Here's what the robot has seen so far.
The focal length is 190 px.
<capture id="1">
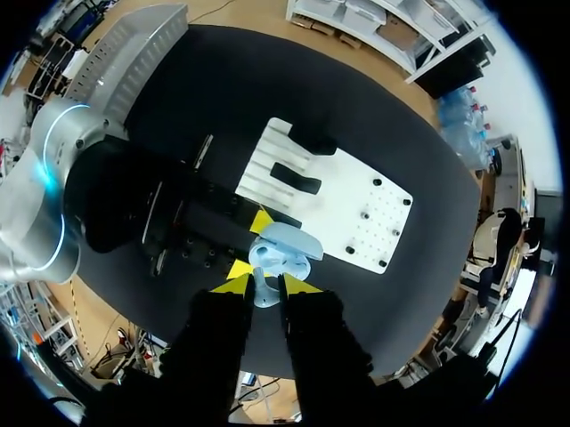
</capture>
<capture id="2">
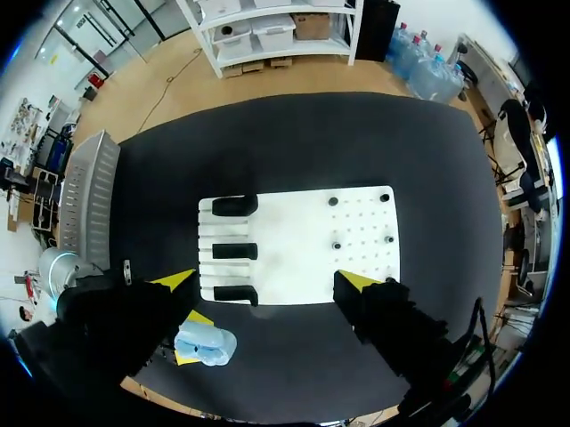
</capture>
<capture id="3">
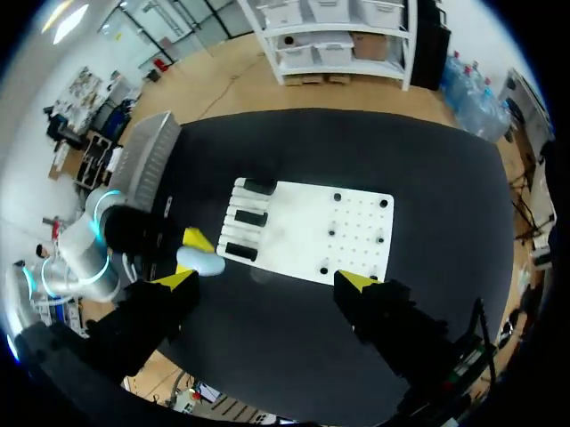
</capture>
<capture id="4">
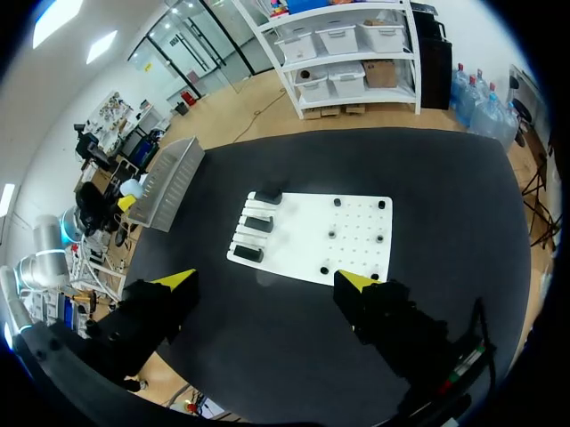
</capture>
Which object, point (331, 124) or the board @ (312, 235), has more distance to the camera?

I'd go with point (331, 124).

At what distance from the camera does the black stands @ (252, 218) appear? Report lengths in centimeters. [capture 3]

Looks like 31.5 cm.

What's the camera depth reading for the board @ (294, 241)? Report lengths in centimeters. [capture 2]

The board @ (294, 241) sits about 24.8 cm away.

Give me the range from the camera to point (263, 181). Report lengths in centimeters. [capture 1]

Roughly 26.6 cm from the viewpoint.

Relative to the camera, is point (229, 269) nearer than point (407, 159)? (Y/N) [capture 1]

Y.

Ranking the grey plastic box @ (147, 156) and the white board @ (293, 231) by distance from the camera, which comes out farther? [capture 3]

I'd go with the grey plastic box.

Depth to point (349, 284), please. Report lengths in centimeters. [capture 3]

About 8.6 cm.

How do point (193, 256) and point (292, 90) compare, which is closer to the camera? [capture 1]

Point (193, 256) is closer.

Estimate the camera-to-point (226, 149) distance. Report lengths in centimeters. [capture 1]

The camera is 26.6 cm from point (226, 149).

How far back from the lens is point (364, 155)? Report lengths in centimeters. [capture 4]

Its depth is about 34.7 cm.

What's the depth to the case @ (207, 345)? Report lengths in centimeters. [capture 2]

Around 9.8 cm.

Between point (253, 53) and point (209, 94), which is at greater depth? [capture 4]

I think point (209, 94).

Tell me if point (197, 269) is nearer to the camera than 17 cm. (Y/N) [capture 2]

N.

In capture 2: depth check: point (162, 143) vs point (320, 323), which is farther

Probably point (162, 143).

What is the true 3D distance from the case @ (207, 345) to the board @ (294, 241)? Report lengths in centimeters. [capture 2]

That's roughly 17.5 cm.

